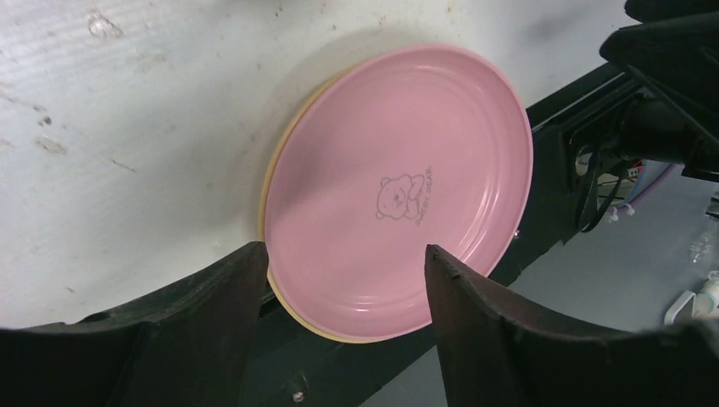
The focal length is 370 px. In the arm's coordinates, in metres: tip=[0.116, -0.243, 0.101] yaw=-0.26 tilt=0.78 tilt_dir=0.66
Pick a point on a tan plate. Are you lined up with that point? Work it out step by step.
Tan plate: pixel (270, 204)
Going straight down, the gripper lands at: (285, 206)
Gap right in the image: about -0.010 m
Gap up in the image: about 0.003 m
Image right, in the arm's axes = (cos(yaw), sin(yaw)) = (cos(-0.26), sin(-0.26)) = (0.966, -0.257)
Image up, in the arm's axes = (-sin(yaw), cos(yaw)) = (0.257, 0.966)
Move = gap right * image right + gap up * image up = -0.010 * (0.966, -0.257) + 0.003 * (0.257, 0.966) = (-0.009, 0.005) m
New position = tip + move = (0.116, -0.243) + (-0.009, 0.005) = (0.107, -0.238) m
Distance to move = sqrt((-0.009)^2 + 0.005^2) = 0.010 m
Lined up (within 0.02 m)? 0.010 < 0.02, so yes
